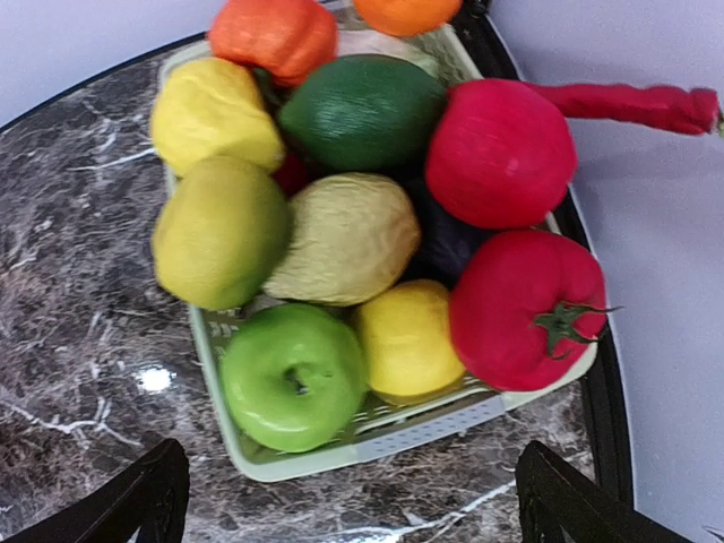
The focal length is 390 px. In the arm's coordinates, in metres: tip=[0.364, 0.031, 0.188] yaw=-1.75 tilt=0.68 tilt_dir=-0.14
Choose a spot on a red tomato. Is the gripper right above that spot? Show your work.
Red tomato: at (526, 274)
Spot straight below the gripper: (361, 413)
Error right in the image ~ 0.071 m
Error up in the image ~ 0.062 m
Image right, in the arm's axes = (cos(yaw), sin(yaw)) = (cos(-1.75), sin(-1.75)) = (-0.178, -0.984)
Image up, in the arm's axes = (-sin(yaw), cos(yaw)) = (0.984, -0.178)
Move = error right * image right + error up * image up = 0.071 * (-0.178, -0.984) + 0.062 * (0.984, -0.178) = (0.048, -0.081) m
Target = tip + move = (0.364, 0.031) + (0.048, -0.081) = (0.412, -0.050) m
Distance to move = sqrt(0.048**2 + (-0.081)**2) = 0.094 m
Lined up (within 0.02 m)? 0.094 >= 0.02, so no
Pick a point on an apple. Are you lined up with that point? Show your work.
Apple: at (292, 372)
Spot straight below the gripper: (361, 413)
Error right in the image ~ -0.031 m
Error up in the image ~ 0.024 m
Image right, in the arm's axes = (cos(yaw), sin(yaw)) = (cos(-1.75), sin(-1.75)) = (-0.178, -0.984)
Image up, in the arm's axes = (-sin(yaw), cos(yaw)) = (0.984, -0.178)
Move = error right * image right + error up * image up = -0.031 * (-0.178, -0.984) + 0.024 * (0.984, -0.178) = (0.029, 0.026) m
Target = tip + move = (0.364, 0.031) + (0.029, 0.026) = (0.393, 0.057) m
Distance to move = sqrt(0.029**2 + 0.026**2) = 0.039 m
Lined up (within 0.02 m)? 0.039 >= 0.02, so no
